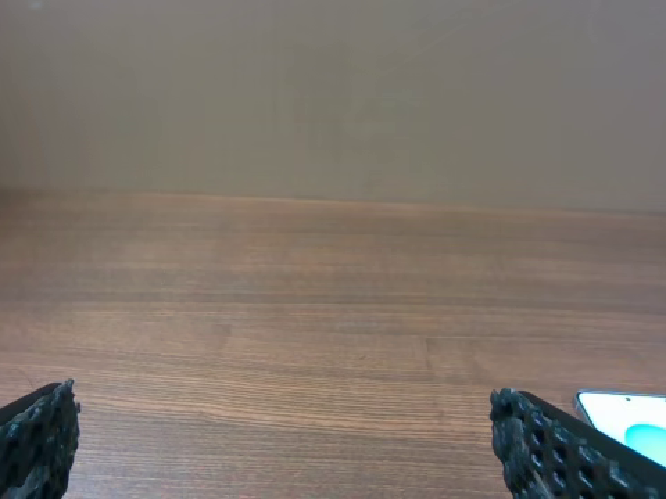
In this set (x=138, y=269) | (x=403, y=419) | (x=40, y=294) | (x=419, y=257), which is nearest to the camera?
(x=403, y=419)

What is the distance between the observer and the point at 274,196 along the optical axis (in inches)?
24.94

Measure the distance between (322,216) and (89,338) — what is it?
316 millimetres

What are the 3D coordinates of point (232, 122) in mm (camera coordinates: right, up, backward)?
(-133, 167, -583)

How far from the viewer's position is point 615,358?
0.379m

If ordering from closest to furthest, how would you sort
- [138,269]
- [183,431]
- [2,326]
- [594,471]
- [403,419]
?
[594,471]
[183,431]
[403,419]
[2,326]
[138,269]

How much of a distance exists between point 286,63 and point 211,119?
0.403 ft

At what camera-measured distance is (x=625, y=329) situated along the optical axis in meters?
0.413

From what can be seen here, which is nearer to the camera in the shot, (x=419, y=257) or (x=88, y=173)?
(x=419, y=257)

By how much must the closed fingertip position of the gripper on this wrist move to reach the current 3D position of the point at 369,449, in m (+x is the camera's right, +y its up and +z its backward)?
(0.032, -0.093, -0.193)

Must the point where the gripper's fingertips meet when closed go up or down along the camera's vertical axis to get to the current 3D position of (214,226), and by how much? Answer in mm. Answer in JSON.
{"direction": "up", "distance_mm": 62}

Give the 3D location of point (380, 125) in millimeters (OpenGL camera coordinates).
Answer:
(60, 160, -586)

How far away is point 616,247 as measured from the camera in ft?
1.799

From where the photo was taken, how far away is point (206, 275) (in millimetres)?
453

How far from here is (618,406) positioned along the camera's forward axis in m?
0.322

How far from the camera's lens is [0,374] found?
31.8cm

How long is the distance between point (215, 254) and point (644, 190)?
56.5 cm

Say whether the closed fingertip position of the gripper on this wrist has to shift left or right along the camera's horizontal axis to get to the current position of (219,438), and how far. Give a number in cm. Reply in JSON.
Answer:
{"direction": "left", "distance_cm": 6.4}

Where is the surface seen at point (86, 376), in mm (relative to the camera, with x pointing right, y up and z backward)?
(-186, -96, -323)

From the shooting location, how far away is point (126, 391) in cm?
31.4

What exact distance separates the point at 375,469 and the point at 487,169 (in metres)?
0.452

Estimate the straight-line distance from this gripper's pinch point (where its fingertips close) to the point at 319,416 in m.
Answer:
0.227

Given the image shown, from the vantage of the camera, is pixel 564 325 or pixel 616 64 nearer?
pixel 564 325

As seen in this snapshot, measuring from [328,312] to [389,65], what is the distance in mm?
321

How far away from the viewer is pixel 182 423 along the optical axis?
294mm

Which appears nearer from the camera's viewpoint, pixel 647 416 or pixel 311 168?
pixel 647 416

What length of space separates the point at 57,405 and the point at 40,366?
0.305 meters
